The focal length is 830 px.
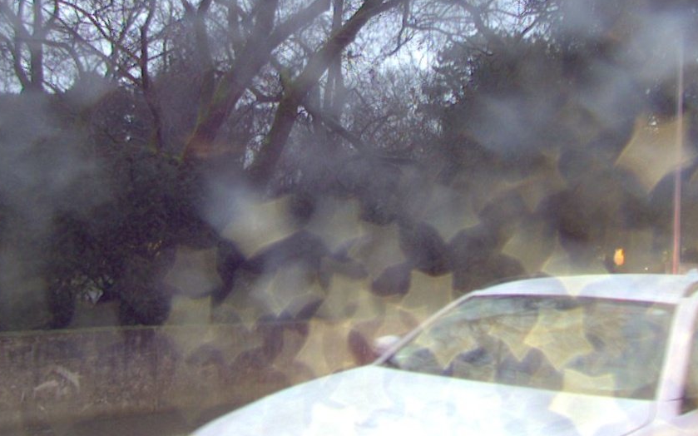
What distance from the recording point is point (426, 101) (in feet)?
74.2

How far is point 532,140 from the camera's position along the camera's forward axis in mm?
14899

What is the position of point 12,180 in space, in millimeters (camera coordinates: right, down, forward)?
(-3816, -407, 9057)

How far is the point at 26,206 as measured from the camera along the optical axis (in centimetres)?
872

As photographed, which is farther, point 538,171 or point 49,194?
point 538,171

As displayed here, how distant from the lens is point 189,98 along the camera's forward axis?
11.5 m

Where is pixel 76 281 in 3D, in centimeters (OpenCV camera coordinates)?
(-295, 66, 864)

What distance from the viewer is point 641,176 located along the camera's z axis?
18.6 m

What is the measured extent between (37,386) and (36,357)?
0.24 metres

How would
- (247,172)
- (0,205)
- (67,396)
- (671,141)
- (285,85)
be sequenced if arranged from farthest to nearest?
(671,141), (247,172), (285,85), (0,205), (67,396)

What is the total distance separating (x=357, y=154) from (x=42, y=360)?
60.2ft

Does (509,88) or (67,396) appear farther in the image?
(509,88)

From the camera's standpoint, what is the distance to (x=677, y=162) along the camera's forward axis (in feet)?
61.9

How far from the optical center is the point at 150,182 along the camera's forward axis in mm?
9356

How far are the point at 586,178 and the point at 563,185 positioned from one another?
14.8 inches

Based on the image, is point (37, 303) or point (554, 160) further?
point (554, 160)

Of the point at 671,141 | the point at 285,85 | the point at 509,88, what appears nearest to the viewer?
the point at 285,85

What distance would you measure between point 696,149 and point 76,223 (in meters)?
15.5

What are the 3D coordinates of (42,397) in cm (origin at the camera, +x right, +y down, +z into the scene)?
(-262, 147, 677)

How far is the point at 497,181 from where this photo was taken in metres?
14.5

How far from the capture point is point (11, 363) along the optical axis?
6593mm

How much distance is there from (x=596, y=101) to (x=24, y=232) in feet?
37.6

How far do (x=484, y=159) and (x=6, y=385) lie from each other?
10293 mm
